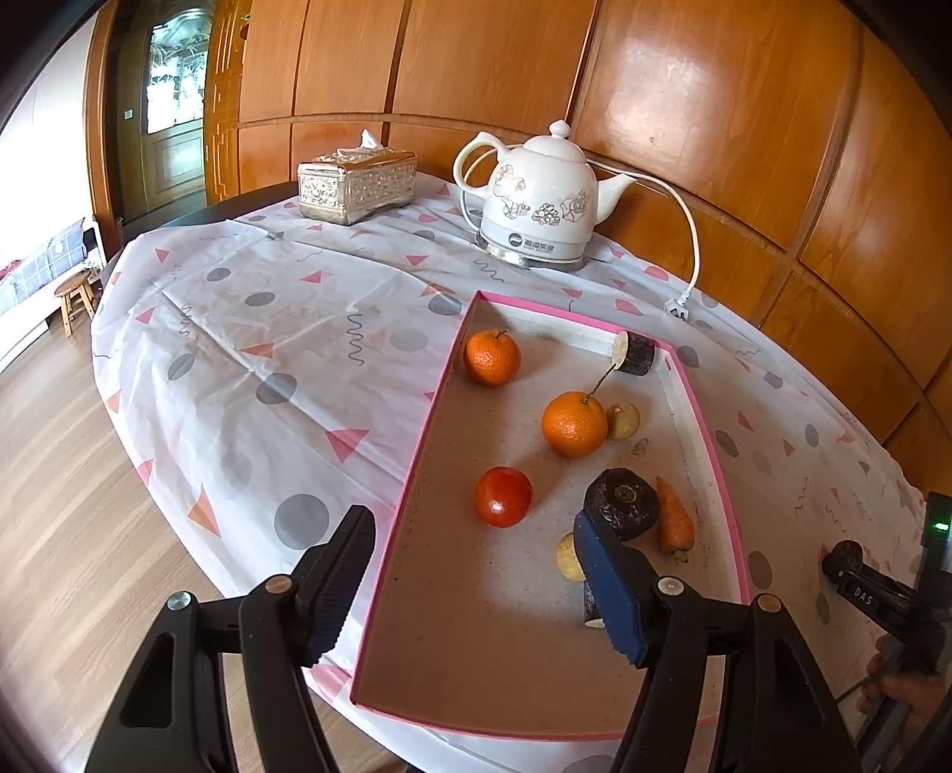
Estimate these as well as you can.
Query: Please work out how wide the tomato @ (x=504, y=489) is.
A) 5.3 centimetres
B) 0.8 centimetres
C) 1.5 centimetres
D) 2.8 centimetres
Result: D)
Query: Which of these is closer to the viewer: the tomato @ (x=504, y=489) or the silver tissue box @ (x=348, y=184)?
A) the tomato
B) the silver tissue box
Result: A)
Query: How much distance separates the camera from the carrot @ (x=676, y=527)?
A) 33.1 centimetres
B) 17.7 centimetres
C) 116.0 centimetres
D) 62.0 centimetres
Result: B)
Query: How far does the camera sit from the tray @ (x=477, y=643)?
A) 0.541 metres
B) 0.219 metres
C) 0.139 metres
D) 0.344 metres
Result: C)
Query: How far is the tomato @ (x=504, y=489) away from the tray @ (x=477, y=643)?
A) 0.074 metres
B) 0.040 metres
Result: A)
